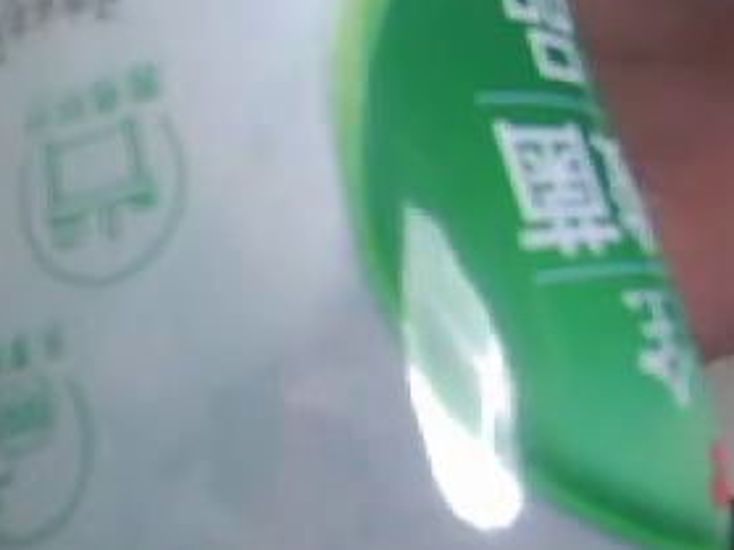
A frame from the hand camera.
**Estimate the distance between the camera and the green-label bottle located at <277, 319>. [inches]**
3.5 inches or so.

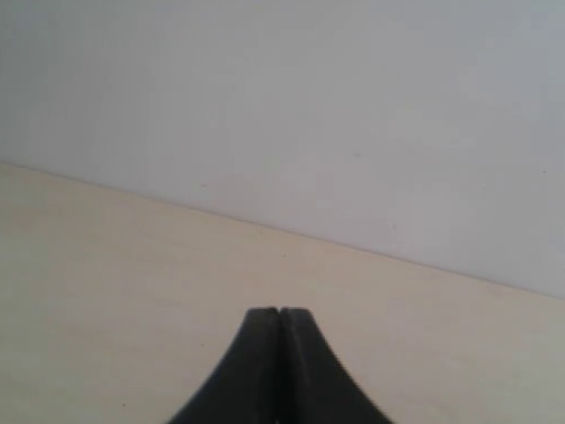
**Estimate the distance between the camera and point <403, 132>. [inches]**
25.8 inches or so.

